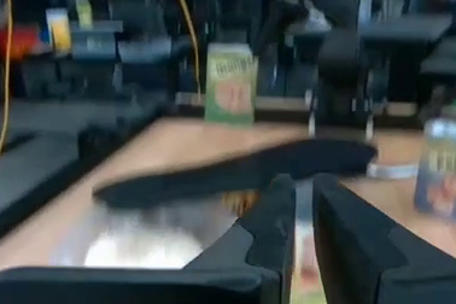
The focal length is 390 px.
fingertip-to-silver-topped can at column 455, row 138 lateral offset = 0.201 meters to the right
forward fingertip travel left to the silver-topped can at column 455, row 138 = 0.302 meters
